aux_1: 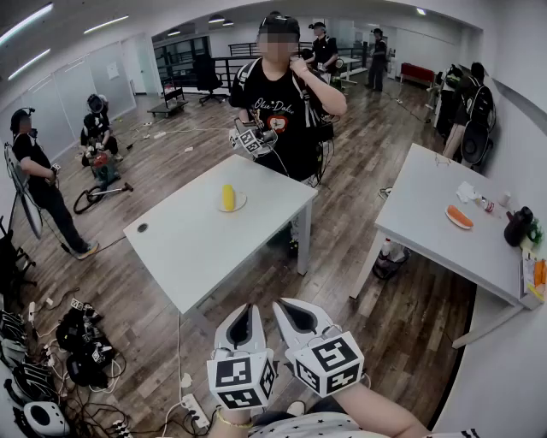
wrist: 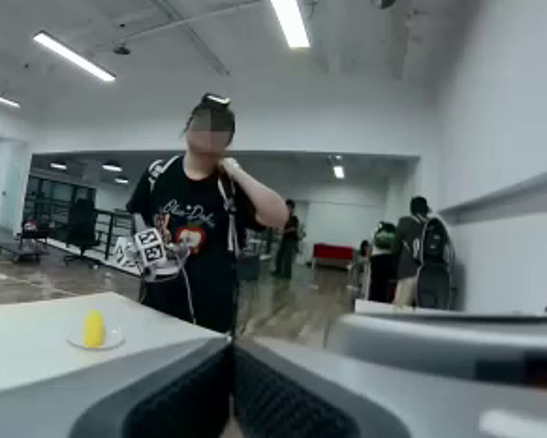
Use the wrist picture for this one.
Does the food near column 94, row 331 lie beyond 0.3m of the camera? yes
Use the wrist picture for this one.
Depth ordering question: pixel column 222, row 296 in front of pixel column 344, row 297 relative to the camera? yes
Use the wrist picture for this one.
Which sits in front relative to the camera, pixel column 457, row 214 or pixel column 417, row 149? pixel column 457, row 214
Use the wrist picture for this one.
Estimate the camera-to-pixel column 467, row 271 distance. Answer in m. about 2.30m
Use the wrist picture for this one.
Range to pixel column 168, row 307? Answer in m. about 0.94m
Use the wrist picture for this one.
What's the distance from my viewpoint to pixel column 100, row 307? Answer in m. about 0.80m
